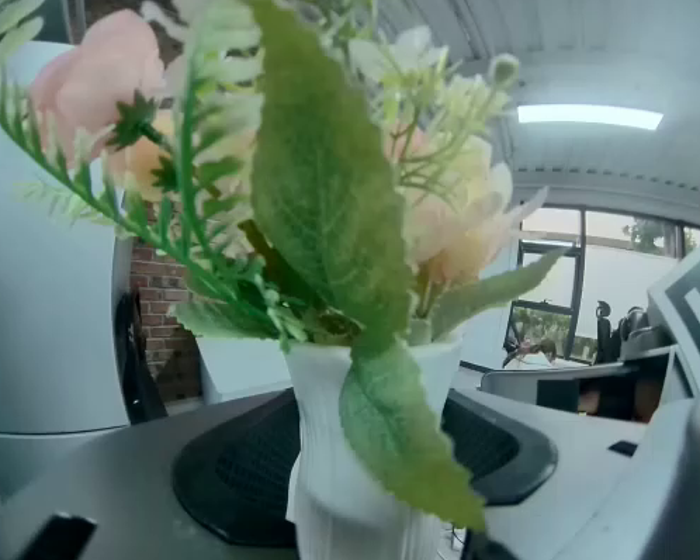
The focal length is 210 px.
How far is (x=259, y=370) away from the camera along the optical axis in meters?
0.690

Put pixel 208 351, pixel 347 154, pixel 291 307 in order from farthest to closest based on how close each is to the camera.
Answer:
pixel 208 351, pixel 291 307, pixel 347 154

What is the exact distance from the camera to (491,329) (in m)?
2.633

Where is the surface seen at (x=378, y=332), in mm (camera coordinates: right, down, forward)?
(8, 15, 58)

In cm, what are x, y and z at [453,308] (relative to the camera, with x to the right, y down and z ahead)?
(3.7, 1.0, 7.0)

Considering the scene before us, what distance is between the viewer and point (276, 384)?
0.646 metres

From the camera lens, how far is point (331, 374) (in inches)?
2.37

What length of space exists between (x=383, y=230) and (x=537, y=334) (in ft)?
12.258

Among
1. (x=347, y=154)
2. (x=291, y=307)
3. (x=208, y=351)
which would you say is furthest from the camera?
(x=208, y=351)

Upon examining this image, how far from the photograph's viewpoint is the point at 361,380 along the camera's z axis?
0.181ft

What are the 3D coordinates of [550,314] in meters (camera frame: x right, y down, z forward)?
(2.996, 0.486, 2.395)

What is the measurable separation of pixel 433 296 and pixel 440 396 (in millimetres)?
37

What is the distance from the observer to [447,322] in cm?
7.0

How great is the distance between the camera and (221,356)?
0.728 metres

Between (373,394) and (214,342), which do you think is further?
(214,342)

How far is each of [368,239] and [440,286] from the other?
3.7 cm

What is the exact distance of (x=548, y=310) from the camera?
2.412 meters

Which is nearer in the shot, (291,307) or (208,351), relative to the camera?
(291,307)

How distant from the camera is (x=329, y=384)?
0.061m

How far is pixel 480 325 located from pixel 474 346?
1.046ft

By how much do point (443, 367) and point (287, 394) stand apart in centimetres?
6.2

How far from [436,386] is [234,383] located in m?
0.699

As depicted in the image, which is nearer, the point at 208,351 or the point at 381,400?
the point at 381,400
